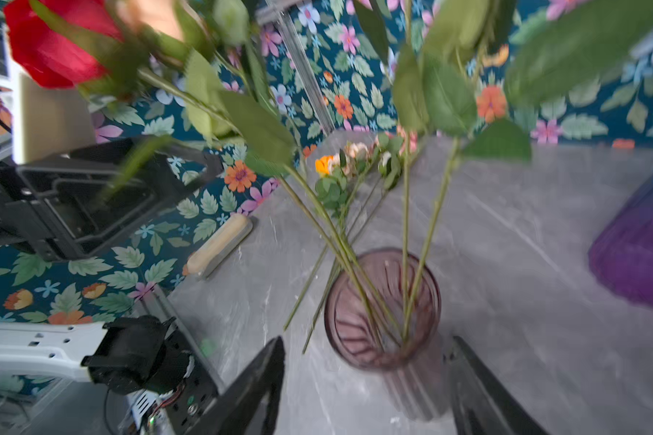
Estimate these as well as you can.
Q: What is the remaining forward travel for the fingers to reach the red rose at pixel (75, 69), in centimetres?
A: 8.3 cm
Q: Exercise: find the lateral displacement from the fingertips to the red rose at pixel (75, 69). (Unit: centimetres)
A: Left 15.1 cm
Q: In the tool frame, what's the up-or-down component of the offset to the red rose at pixel (75, 69) from the tool axis, in centimetres?
A: Up 9.2 cm
